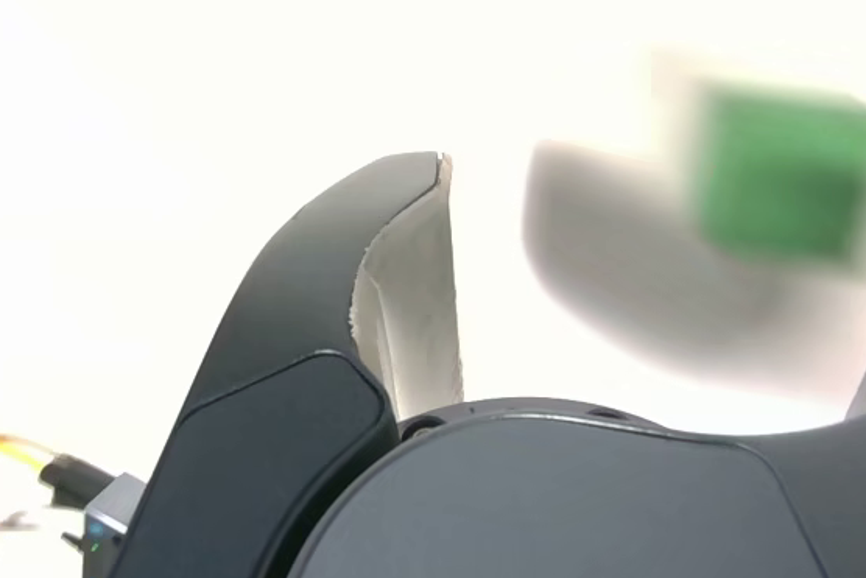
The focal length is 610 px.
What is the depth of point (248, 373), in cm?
7.3
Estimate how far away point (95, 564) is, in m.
0.341
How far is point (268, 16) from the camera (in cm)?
23.2
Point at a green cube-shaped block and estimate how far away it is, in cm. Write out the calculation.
Pixel: (792, 167)
Opposite edges: (780, 256), (804, 97)
Size in pixels = sqrt((804 - 780)^2 + (256 - 97)^2) = 161 px
Real size ≈ 5.3 cm
Depth = focal length * real size / size in pixels = 610 * 5.3 / 161 = 20.1 cm
